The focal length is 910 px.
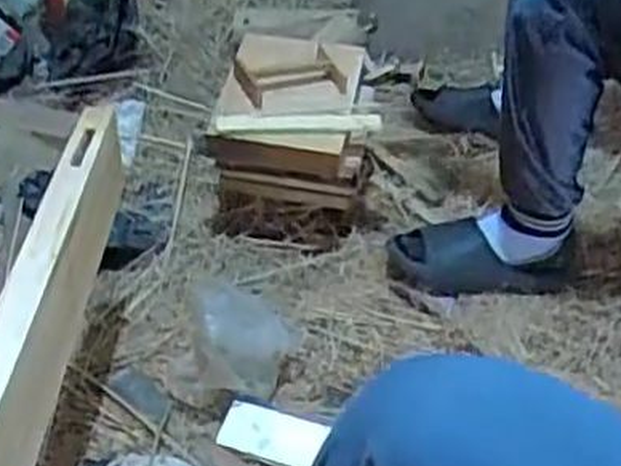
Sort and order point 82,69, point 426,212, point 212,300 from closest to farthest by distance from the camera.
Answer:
point 212,300 → point 426,212 → point 82,69

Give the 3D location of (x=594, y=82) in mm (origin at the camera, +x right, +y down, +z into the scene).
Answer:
(315, -167, 1089)

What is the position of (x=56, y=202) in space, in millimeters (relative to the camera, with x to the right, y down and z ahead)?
(-264, -32, 935)

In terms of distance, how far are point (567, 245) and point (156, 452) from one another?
2.276ft

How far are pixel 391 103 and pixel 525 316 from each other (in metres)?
0.479

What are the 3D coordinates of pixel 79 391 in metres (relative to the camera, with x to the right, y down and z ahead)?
(-0.282, 0.194, 1.087)

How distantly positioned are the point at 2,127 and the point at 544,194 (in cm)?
83.7

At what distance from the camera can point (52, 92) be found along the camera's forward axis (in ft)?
5.455

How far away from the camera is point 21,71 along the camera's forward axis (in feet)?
5.512

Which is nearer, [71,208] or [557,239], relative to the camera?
[71,208]

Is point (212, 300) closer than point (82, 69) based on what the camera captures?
Yes

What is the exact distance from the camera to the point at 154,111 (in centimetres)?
156.1

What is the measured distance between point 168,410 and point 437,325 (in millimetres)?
389

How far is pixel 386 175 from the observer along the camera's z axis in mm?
1458

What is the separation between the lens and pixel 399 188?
4.737 ft

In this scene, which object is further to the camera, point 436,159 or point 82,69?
point 82,69

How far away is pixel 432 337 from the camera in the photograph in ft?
4.042

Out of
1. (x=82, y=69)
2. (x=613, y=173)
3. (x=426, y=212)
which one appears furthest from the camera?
(x=82, y=69)

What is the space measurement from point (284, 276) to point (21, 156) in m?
0.472

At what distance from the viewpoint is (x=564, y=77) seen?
1076mm

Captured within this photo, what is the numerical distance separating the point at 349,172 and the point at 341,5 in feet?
1.902

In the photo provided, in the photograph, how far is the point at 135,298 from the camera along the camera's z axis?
1.250 m

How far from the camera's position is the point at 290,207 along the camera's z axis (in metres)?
1.399
